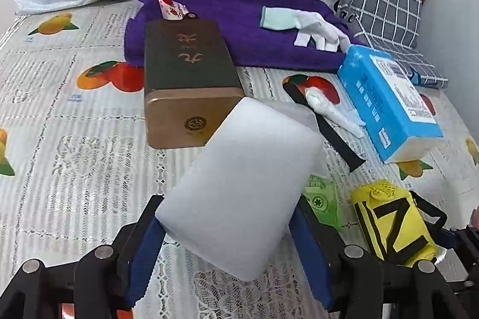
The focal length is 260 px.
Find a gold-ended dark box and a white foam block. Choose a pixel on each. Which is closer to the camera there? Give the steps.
Gold-ended dark box: pixel (193, 88), depth: about 19.4 cm
White foam block: pixel (231, 206), depth: about 9.5 cm
Compare the depths: 9.5 < 19.4
Closer to the camera: white foam block
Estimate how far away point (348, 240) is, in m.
0.203
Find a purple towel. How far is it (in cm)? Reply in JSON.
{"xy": [235, 5], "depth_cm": 42.9}
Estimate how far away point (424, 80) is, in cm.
40.9
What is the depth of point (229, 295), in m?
0.163
